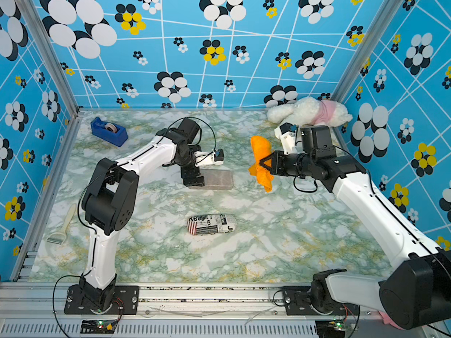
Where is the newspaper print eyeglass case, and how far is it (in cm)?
(202, 224), 86.0 cm
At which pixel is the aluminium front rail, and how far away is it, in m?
(28, 312), 0.739 m
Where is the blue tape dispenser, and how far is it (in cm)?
(116, 135), 105.8 cm
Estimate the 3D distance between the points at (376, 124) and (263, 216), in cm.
54.2
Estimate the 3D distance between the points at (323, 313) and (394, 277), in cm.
39.0
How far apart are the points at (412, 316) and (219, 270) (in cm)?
48.5
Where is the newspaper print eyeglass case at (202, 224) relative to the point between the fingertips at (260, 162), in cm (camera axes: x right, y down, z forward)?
-17.3, 20.2, 4.2
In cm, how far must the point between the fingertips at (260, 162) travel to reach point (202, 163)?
17.5
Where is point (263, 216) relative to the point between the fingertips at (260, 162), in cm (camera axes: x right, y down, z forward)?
3.6, 19.4, 9.1
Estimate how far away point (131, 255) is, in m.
0.832
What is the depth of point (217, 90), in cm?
120.0
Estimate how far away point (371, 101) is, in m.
1.003
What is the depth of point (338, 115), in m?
1.078
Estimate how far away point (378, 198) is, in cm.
49.7
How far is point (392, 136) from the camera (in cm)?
89.8
